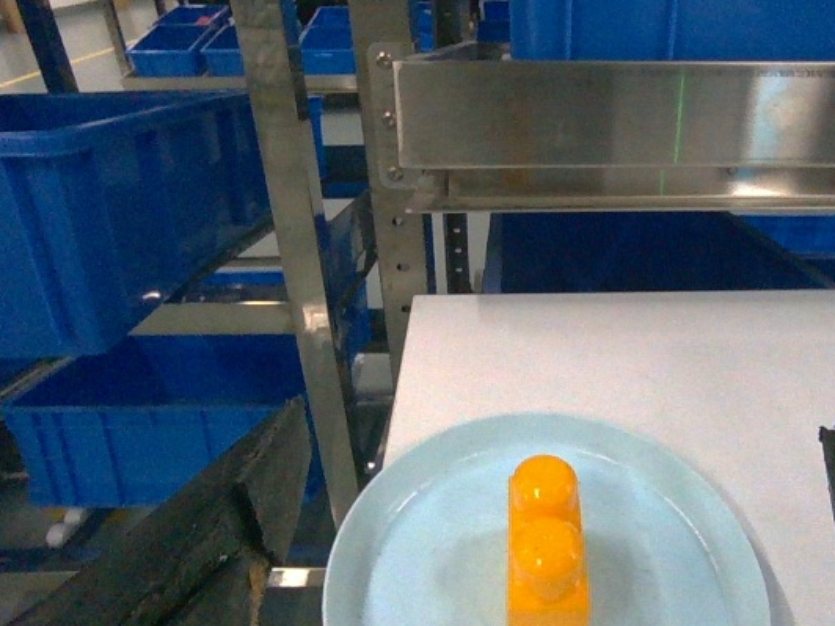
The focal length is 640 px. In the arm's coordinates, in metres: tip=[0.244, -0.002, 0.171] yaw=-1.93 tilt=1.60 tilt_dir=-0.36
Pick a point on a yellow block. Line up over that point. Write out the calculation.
Yellow block: pixel (546, 560)
Where the gripper would land: below the image
Error right in the image ≈ 0.006 m
Error up in the image ≈ 0.075 m
Image right, in the arm's axes = (cos(yaw), sin(yaw)) = (cos(-1.93), sin(-1.93)) = (-0.352, -0.936)
Image up, in the arm's axes = (-sin(yaw), cos(yaw)) = (0.936, -0.352)
Move = error right × image right + error up × image up = 0.006 × (-0.352, -0.936) + 0.075 × (0.936, -0.352) = (0.068, -0.032) m
Target = tip + move = (0.244, -0.002) + (0.068, -0.032) = (0.312, -0.034) m
Distance to move = √(0.068² + (-0.032)²) = 0.075 m
Lined up before the move (within 0.02 m)? 0.075 ≥ 0.02, so no
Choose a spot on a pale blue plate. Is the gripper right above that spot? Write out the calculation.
Pale blue plate: pixel (419, 560)
Where the gripper would land: below the image
Error right in the image ≈ -0.048 m
Error up in the image ≈ 0.116 m
Image right, in the arm's axes = (cos(yaw), sin(yaw)) = (cos(-1.93), sin(-1.93)) = (-0.352, -0.936)
Image up, in the arm's axes = (-sin(yaw), cos(yaw)) = (0.936, -0.352)
Move = error right × image right + error up × image up = -0.048 × (-0.352, -0.936) + 0.116 × (0.936, -0.352) = (0.125, 0.004) m
Target = tip + move = (0.244, -0.002) + (0.125, 0.004) = (0.369, 0.002) m
Distance to move = √(0.125² + 0.004²) = 0.125 m
Lined up (within 0.02 m)? 0.125 ≥ 0.02, so no
